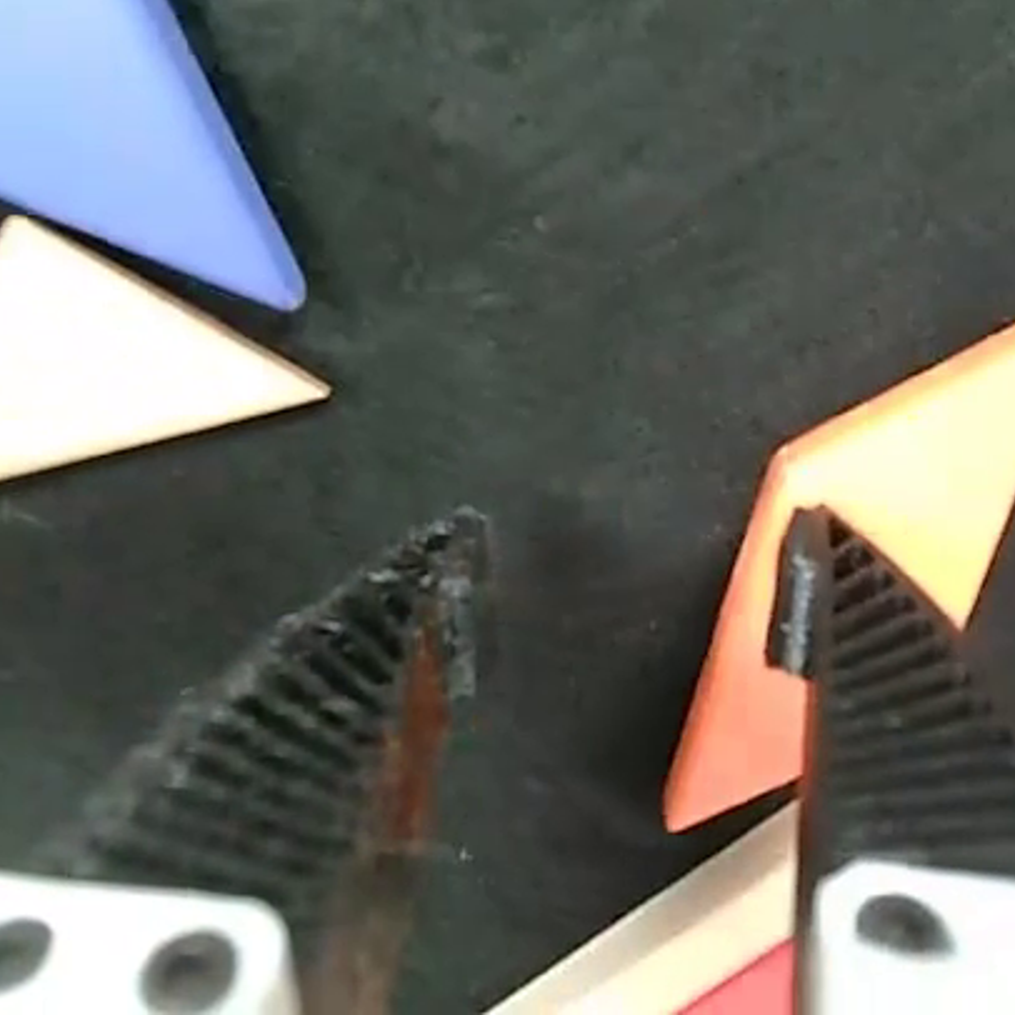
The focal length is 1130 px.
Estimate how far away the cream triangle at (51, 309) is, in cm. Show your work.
Actual size ≈ 2.6 cm
Edge pixels: (29, 219), (90, 459)
Apparent size = √((90 - 29)² + (459 - 219)²) = 248 px
Distance from the camera = focal length × actual size / apparent size = 1130 × 2.6 / 248 = 11.8 cm
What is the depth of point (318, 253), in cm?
12.1
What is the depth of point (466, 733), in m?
0.141
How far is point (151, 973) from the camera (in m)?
0.072
